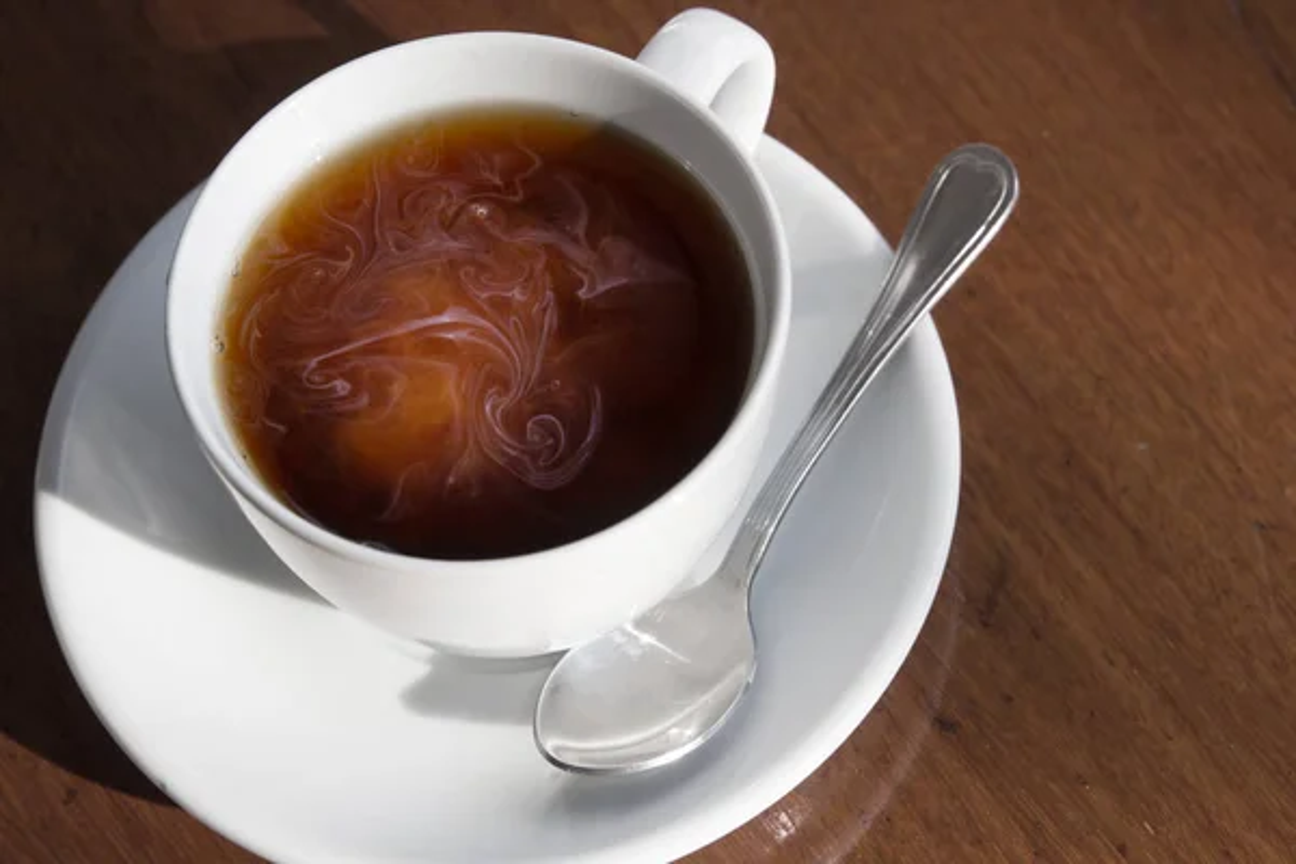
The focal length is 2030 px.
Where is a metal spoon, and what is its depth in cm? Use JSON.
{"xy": [709, 621], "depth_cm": 31.5}
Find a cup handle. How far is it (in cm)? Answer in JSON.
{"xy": [718, 70], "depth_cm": 31.7}
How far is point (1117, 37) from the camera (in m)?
0.39
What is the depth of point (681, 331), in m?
0.32
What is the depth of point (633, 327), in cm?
32.3
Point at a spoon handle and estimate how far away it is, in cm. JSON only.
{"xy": [888, 322], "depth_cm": 32.5}
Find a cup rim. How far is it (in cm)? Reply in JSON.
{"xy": [588, 541], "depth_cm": 27.6}
